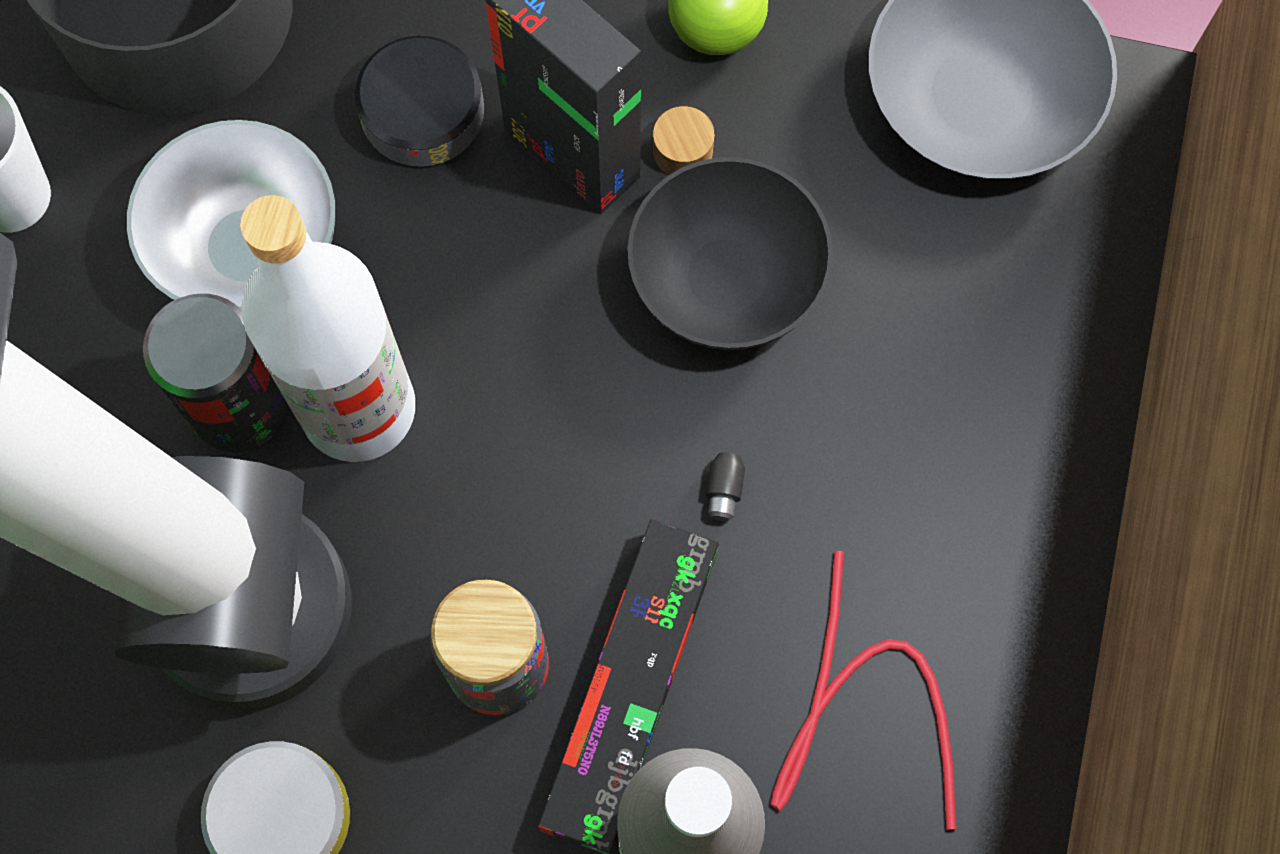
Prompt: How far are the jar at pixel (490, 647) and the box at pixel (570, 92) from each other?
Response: Going straight from the jar at pixel (490, 647) to the box at pixel (570, 92) covers 33.7 centimetres.

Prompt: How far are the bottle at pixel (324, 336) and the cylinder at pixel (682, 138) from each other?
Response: Going straight from the bottle at pixel (324, 336) to the cylinder at pixel (682, 138) covers 34.0 centimetres.

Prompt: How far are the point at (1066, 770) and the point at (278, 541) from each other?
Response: Going straight from the point at (1066, 770) to the point at (278, 541) covers 50.1 centimetres.

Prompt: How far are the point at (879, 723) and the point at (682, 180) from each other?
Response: Going straight from the point at (879, 723) to the point at (682, 180) covers 37.3 centimetres.

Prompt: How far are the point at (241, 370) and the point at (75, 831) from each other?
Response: Going straight from the point at (241, 370) to the point at (75, 831) covers 30.4 centimetres.

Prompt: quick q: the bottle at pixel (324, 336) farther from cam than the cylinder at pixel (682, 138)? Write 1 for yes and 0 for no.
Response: 0

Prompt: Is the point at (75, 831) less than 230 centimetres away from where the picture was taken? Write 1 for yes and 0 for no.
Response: 1

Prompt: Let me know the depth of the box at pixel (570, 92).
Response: The distance between the lens and the box at pixel (570, 92) is 111.3 centimetres.

